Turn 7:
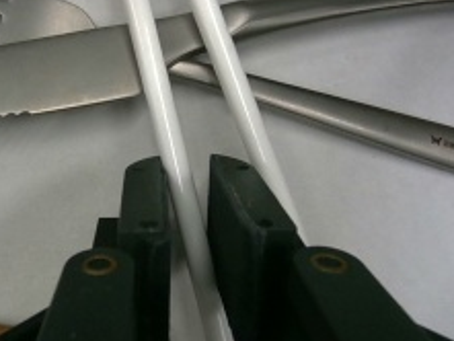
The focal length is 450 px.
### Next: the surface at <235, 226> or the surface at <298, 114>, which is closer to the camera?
the surface at <235, 226>

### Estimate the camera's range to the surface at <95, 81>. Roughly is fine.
4 inches

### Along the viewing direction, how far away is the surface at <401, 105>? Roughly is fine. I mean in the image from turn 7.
5 inches

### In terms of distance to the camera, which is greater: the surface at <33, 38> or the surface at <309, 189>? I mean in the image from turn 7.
the surface at <309, 189>

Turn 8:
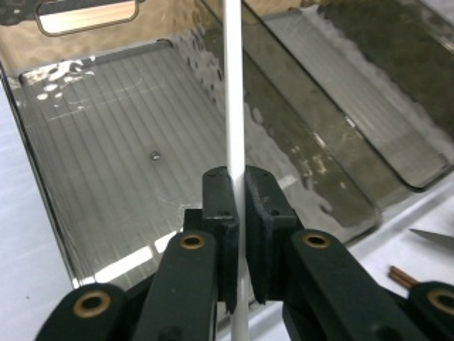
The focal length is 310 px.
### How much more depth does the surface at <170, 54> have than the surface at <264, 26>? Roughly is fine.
3 inches

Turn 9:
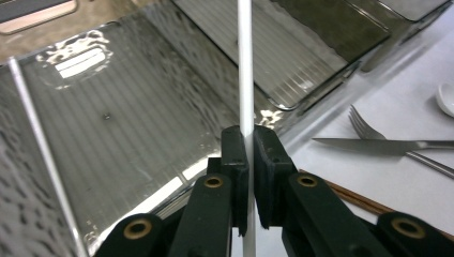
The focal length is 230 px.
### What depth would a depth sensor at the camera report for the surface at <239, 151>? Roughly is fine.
3 inches

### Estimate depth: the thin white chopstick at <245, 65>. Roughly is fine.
4 inches

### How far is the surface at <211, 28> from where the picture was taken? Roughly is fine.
12 inches

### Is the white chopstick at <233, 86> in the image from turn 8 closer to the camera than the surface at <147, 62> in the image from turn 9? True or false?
true

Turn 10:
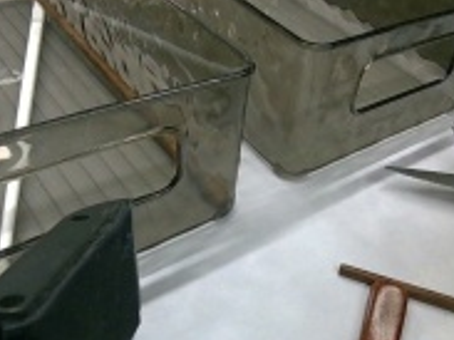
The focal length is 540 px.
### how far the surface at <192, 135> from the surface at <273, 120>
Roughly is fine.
3 inches

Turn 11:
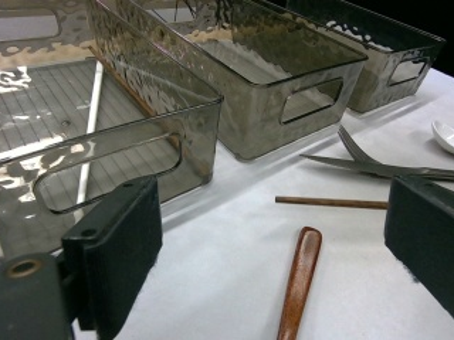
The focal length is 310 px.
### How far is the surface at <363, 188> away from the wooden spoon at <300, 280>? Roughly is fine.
5 inches

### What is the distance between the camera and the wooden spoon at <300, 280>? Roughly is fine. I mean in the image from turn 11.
7 inches

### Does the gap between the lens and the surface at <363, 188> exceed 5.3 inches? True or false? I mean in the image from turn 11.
true

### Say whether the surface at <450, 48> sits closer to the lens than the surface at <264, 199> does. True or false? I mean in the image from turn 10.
false

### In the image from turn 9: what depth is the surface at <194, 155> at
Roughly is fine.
9 inches

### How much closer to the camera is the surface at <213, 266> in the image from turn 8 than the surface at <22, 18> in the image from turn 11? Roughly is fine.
11 inches

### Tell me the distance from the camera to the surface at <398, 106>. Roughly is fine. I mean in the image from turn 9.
11 inches

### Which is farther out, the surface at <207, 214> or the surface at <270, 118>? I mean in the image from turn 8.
the surface at <270, 118>

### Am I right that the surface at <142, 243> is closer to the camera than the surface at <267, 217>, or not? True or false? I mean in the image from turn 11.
true

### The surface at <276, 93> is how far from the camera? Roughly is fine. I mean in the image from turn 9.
11 inches

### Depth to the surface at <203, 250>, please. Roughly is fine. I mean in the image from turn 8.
3 inches

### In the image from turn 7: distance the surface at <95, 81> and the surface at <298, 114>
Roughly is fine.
2 inches

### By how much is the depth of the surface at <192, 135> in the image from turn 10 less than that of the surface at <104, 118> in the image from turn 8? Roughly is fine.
2 inches

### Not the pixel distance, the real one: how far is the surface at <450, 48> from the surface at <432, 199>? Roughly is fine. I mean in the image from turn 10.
4 inches

